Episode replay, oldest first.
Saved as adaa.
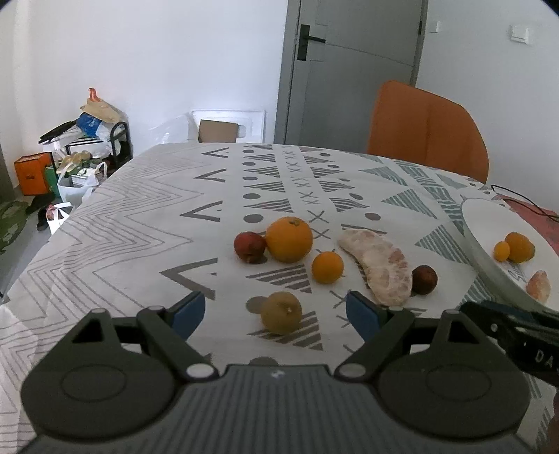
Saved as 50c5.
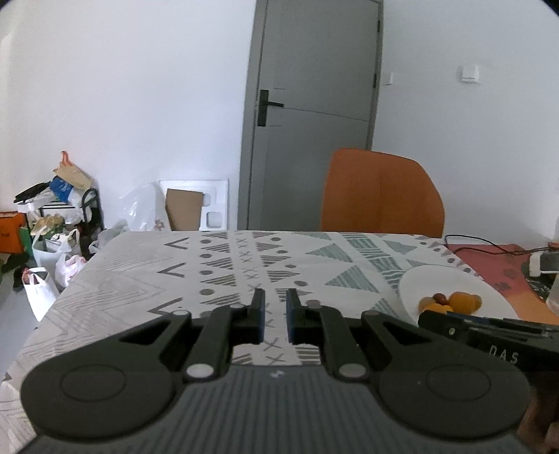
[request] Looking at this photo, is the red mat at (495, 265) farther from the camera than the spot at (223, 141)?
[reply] no
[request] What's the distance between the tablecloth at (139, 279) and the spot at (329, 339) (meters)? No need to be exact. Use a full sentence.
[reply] Taking depth into account, the tablecloth at (139, 279) and the spot at (329, 339) are 0.33m apart.
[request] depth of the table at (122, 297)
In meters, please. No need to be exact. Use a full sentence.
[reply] Looking through the camera, the table at (122, 297) is about 0.29m away.
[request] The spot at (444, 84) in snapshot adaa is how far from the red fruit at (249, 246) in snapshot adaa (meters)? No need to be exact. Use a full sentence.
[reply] Taking depth into account, the red fruit at (249, 246) in snapshot adaa and the spot at (444, 84) in snapshot adaa are 1.58m apart.
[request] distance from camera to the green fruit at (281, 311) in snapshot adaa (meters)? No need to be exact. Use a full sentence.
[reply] The green fruit at (281, 311) in snapshot adaa appears at a camera distance of 0.16m.
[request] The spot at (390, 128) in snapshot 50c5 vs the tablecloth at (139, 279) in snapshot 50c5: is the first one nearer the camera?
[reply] no
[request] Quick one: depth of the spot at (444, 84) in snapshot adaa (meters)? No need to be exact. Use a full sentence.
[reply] The depth of the spot at (444, 84) in snapshot adaa is 1.08m.
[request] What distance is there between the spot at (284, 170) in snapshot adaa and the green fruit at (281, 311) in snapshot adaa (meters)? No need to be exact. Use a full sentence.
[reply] Measured in 3D, the distance from the spot at (284, 170) in snapshot adaa to the green fruit at (281, 311) in snapshot adaa is 0.24m.
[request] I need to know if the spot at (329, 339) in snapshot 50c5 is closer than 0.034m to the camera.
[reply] no
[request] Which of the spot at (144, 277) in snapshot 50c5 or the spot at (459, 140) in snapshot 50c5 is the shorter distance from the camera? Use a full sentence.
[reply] Of the spot at (459, 140) in snapshot 50c5 and the spot at (144, 277) in snapshot 50c5, the one nearer the lens is the spot at (144, 277) in snapshot 50c5.
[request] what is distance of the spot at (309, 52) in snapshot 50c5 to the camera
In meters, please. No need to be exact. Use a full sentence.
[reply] The spot at (309, 52) in snapshot 50c5 has a depth from the camera of 1.37m.
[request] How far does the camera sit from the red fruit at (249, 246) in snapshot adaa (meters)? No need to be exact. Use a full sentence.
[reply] From where the picture was taken, the red fruit at (249, 246) in snapshot adaa is about 0.20m away.
